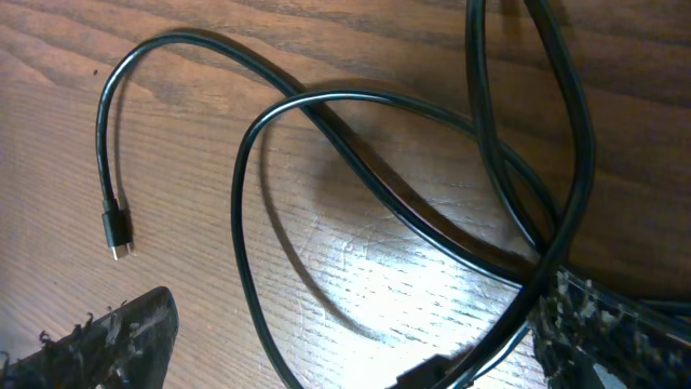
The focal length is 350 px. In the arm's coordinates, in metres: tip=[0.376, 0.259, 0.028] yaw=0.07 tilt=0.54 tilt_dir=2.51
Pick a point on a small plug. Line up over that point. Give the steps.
Small plug: at (119, 236)
Going straight down, the gripper lands at: (384, 280)
Offset right in the picture ≈ -0.142 m
Offset up in the picture ≈ 0.004 m
Picture right, in the arm's axes = (cos(yaw), sin(yaw)) = (cos(0.07), sin(0.07)) = (0.998, 0.070)
Picture up, in the arm's axes = (-sin(yaw), cos(yaw)) = (-0.070, 0.998)
Move = offset right · picture right + offset up · picture up = -0.142 · (0.998, 0.070) + 0.004 · (-0.070, 0.998) = (-0.142, -0.006) m
Target = tip + move = (0.376, 0.259) + (-0.142, -0.006) = (0.234, 0.253) m
Length of the move = √((-0.142)² + (-0.006)²) = 0.142 m
Lined up before moving (within 0.02 m)? 0.142 ≥ 0.02, so no
